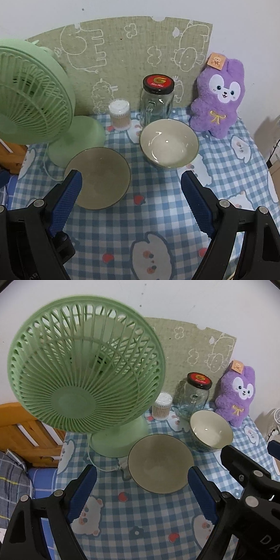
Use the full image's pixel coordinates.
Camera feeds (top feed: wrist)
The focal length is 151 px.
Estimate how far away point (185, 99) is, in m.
0.44
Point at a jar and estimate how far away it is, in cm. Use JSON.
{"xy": [157, 101], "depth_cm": 32.0}
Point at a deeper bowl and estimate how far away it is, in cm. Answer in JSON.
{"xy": [169, 145], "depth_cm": 33.9}
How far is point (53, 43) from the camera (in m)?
0.28
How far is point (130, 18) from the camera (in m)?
0.26
